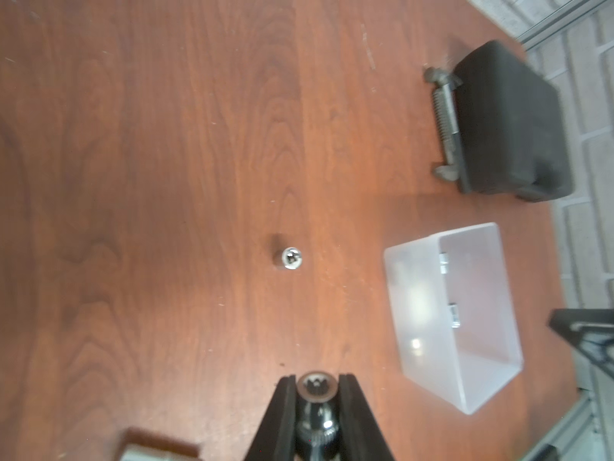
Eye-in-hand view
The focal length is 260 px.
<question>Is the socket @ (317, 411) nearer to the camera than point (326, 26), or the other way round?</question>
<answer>The socket @ (317, 411)</answer>
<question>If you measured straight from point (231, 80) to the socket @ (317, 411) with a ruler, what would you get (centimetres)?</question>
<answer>23.9 centimetres</answer>
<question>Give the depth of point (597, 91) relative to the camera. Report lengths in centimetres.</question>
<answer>49.5 centimetres</answer>
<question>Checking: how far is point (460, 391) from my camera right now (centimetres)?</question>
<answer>20.1 centimetres</answer>
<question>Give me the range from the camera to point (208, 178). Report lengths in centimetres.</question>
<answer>20.5 centimetres</answer>
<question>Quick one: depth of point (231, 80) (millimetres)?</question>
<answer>226 millimetres</answer>
